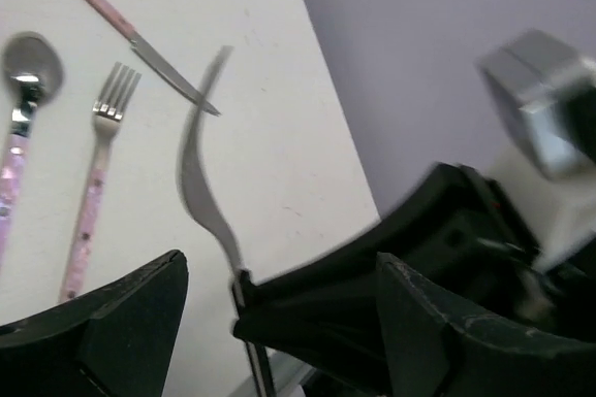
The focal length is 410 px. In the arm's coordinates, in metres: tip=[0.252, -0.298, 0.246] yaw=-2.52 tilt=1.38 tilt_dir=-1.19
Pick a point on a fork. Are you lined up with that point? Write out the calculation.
Fork: pixel (110, 105)
Where the gripper would land if lowered straight down: (33, 314)
Error right in the image ≈ 0.017 m
Error up in the image ≈ 0.187 m
Image right, in the arm's axes = (cos(yaw), sin(yaw)) = (cos(-2.52), sin(-2.52)) = (-0.813, -0.582)
Image up, in the arm's axes = (-sin(yaw), cos(yaw)) = (0.582, -0.813)
Move = error right * image right + error up * image up = 0.017 * (-0.813, -0.582) + 0.187 * (0.582, -0.813) = (0.095, -0.162) m
New position = tip + move = (0.252, -0.298) + (0.095, -0.162) = (0.347, -0.460) m
Distance to move = sqrt(0.095^2 + (-0.162)^2) = 0.188 m
Lined up (within 0.02 m)? 0.188 >= 0.02, so no
